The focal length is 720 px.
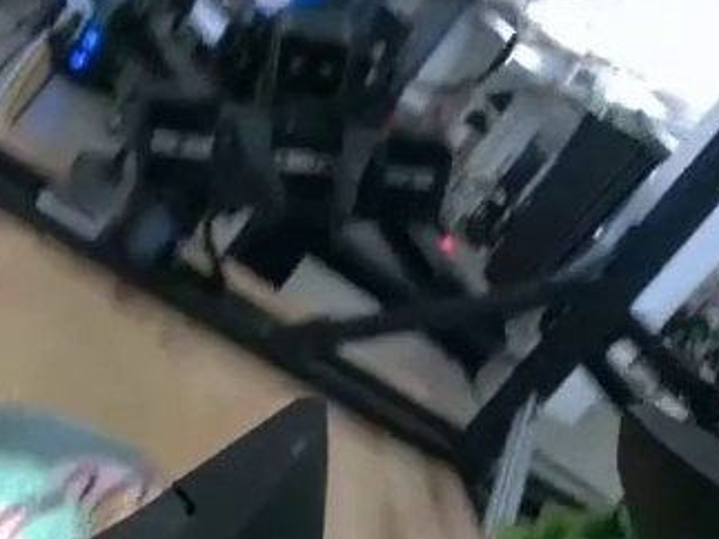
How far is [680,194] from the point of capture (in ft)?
2.04

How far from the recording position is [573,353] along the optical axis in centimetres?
67.2

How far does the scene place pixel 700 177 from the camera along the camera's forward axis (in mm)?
614

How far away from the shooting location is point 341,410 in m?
0.74

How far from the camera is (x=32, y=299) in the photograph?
593 millimetres

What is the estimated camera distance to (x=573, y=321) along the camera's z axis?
0.67 m

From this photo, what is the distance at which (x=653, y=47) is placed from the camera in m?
3.78

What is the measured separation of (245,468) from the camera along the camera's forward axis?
3.17 inches

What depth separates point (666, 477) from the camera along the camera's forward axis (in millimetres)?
87
